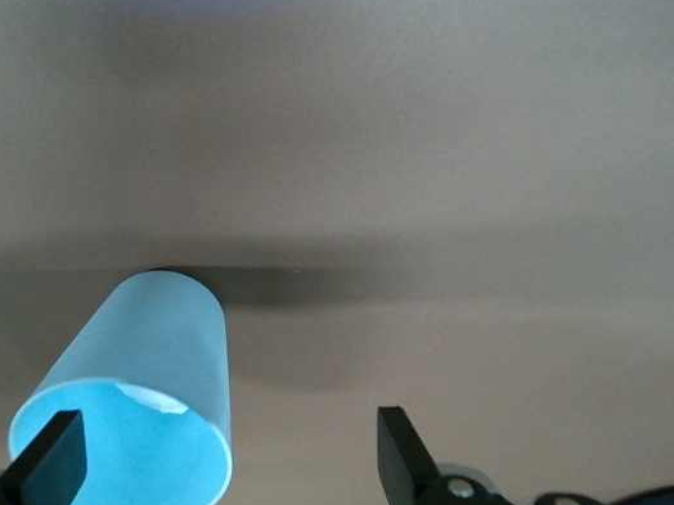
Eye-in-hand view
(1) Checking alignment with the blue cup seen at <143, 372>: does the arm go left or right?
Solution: left
